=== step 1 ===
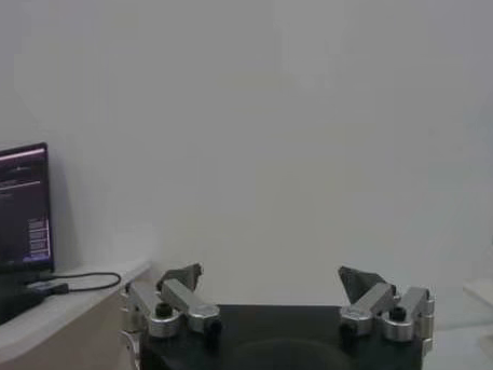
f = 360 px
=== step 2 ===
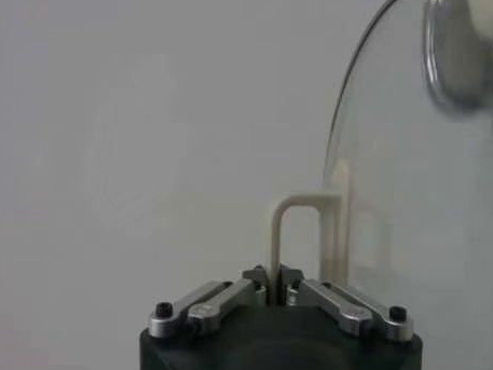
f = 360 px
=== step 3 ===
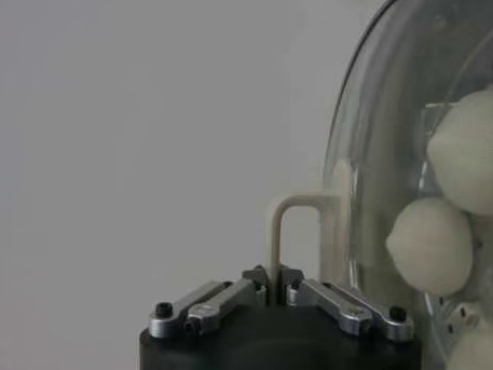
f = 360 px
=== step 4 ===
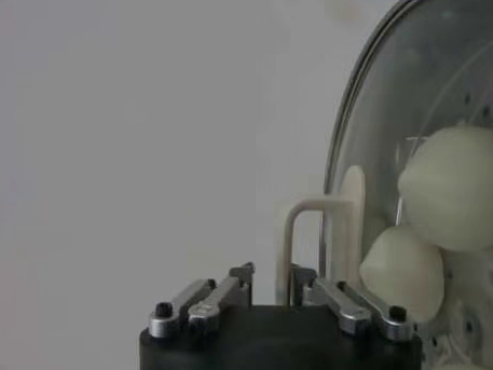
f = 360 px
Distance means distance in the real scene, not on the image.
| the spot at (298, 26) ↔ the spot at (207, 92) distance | 6 inches |
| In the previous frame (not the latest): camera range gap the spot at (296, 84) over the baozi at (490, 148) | 13 inches |
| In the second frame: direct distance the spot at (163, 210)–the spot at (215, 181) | 4 inches |
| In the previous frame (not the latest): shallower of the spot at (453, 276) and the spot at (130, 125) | the spot at (453, 276) |
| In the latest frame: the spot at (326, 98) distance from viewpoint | 20 inches |
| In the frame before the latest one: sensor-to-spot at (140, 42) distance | 20 inches |
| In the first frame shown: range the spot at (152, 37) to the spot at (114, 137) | 8 inches |
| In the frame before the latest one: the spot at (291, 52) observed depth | 20 inches |
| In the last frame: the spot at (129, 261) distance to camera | 20 inches |
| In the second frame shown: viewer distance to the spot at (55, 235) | 24 inches |
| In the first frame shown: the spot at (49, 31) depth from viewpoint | 28 inches |
